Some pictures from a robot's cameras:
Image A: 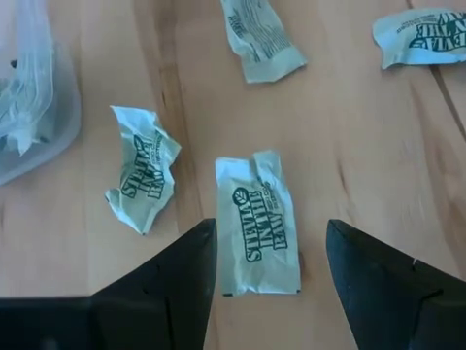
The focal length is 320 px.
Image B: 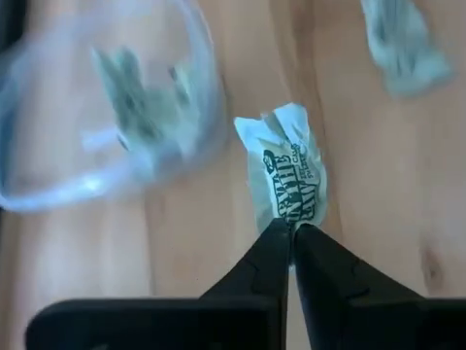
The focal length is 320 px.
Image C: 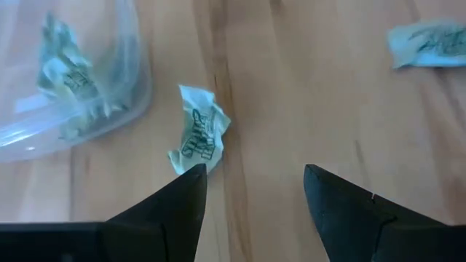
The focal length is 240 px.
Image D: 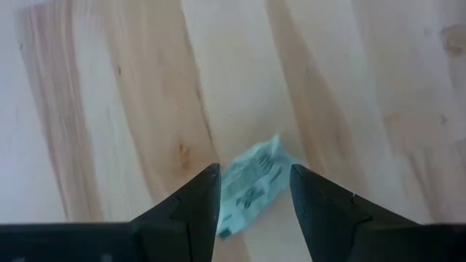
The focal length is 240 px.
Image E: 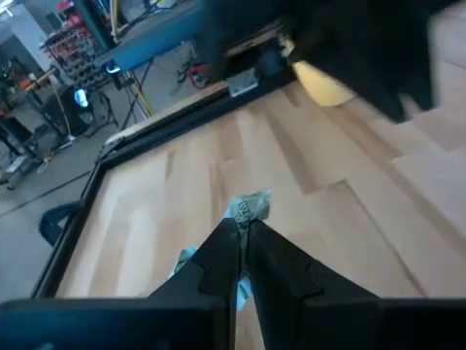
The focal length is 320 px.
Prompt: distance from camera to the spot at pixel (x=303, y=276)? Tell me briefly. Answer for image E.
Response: 66 mm from the camera.

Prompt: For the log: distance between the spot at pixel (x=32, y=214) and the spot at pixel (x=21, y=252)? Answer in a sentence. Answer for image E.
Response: My estimate is 581 mm.

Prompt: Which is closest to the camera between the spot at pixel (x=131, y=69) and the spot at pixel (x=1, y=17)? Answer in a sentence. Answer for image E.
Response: The spot at pixel (x=131, y=69) is in front.

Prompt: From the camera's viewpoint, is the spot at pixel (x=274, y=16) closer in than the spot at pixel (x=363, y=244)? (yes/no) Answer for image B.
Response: No.

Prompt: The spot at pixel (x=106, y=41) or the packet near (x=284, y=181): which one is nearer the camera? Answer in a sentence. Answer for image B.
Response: Pretty sure it's the packet near (x=284, y=181).

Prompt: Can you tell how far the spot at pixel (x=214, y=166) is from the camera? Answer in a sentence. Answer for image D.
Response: Its depth is about 104 mm.

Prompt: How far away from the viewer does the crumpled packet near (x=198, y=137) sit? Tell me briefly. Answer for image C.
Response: 139 mm from the camera.

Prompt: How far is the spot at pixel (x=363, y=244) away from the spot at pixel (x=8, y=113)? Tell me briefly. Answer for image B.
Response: About 279 mm.

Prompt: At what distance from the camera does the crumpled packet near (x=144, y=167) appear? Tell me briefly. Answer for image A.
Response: Looks like 145 mm.

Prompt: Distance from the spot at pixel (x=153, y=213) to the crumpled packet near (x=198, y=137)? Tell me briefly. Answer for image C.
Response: About 79 mm.

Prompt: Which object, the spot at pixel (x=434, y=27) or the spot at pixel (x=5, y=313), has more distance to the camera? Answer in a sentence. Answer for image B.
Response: The spot at pixel (x=5, y=313) is the farther one.

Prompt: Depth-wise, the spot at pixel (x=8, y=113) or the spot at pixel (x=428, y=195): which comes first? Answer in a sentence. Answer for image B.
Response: The spot at pixel (x=428, y=195) is nearer the lens.

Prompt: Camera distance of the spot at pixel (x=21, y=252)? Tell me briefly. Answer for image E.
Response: 2419 mm, roughly.

